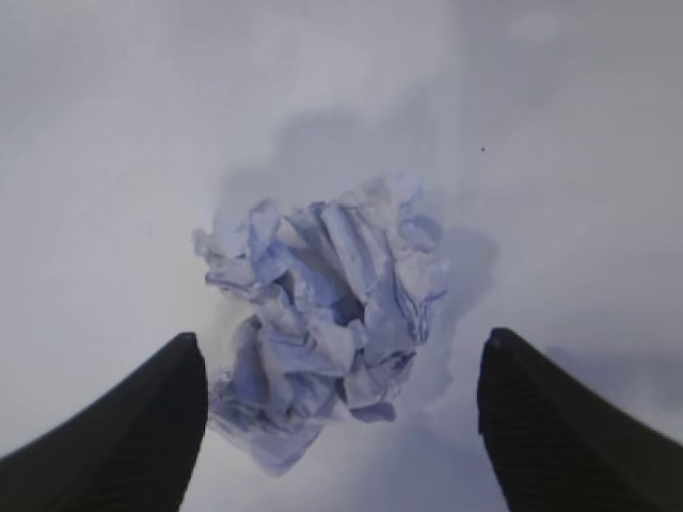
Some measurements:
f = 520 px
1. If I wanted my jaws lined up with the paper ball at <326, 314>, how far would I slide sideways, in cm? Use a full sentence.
Measured left/right from the fingertips, the paper ball at <326, 314> sits 0.3 centimetres to the left.
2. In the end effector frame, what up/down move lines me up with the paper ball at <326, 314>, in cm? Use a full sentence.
To line the gripper up with the paper ball at <326, 314> in its own frame, it must move 0.5 centimetres up.
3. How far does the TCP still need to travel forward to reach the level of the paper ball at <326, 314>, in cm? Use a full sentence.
Along the gripper's pointing direction, the paper ball at <326, 314> lies ahead of the fingertips by 0.5 centimetres.
